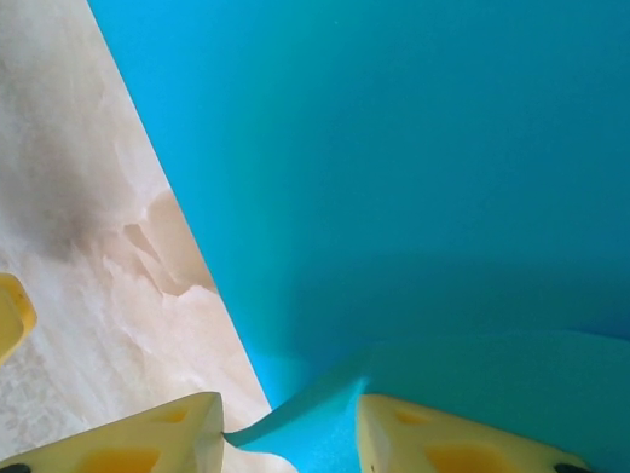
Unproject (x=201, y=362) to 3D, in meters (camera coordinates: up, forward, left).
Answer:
(-0.033, 0.124, 0.030)

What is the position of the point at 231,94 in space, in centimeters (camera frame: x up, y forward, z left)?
(2.5, 8.3, 1.5)

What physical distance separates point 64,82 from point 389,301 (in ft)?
0.331

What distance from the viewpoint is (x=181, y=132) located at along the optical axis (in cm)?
9.6

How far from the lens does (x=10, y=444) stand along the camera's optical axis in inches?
15.19

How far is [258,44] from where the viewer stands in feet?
0.245

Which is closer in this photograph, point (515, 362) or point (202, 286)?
point (515, 362)

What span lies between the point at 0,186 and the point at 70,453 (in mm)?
150

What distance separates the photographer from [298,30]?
0.070 m

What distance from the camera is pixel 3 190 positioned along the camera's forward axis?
0.176 meters

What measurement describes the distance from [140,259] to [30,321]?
3.0cm

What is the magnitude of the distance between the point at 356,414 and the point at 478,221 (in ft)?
0.155

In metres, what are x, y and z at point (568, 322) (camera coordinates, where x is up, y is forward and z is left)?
(-0.011, 0.060, -0.031)

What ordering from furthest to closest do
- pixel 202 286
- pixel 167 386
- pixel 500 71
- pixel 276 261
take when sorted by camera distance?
pixel 167 386 > pixel 202 286 > pixel 276 261 > pixel 500 71

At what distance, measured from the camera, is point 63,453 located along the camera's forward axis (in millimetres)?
66

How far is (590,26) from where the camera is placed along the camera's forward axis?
0.049 meters

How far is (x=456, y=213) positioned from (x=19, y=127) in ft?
0.471

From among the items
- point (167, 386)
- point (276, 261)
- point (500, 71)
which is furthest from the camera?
point (167, 386)

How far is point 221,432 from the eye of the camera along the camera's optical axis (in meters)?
0.093

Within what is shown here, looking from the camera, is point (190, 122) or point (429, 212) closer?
point (429, 212)

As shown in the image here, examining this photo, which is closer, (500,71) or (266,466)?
(500,71)

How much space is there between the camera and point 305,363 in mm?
95

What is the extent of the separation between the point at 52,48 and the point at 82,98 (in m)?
0.016
